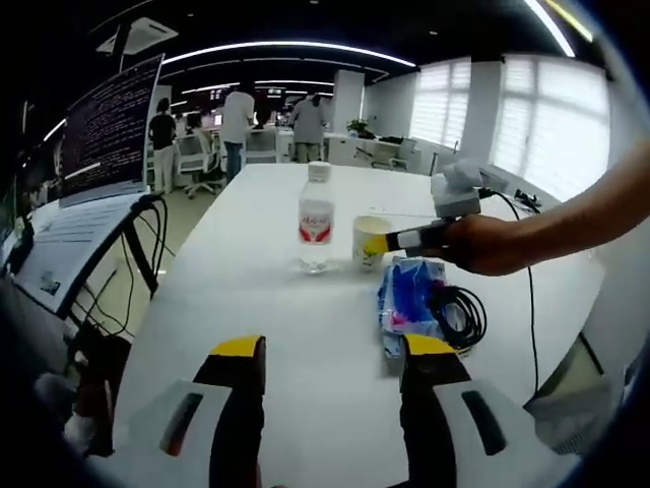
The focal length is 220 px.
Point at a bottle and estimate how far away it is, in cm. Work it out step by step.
Pixel: (317, 200)
Edges: (300, 217), (332, 217)
Span in the image = 332 - 300 = 32 px
Real span ≈ 4.7 cm
Distance = focal length * real span / span in the image = 220 * 4.7 / 32 = 32.3 cm
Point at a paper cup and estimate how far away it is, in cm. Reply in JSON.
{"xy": [369, 226], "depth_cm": 35.1}
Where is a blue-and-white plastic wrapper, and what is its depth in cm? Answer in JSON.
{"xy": [409, 279], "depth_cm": 31.8}
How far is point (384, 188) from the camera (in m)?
0.828
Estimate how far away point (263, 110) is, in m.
2.357
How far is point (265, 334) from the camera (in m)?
0.250
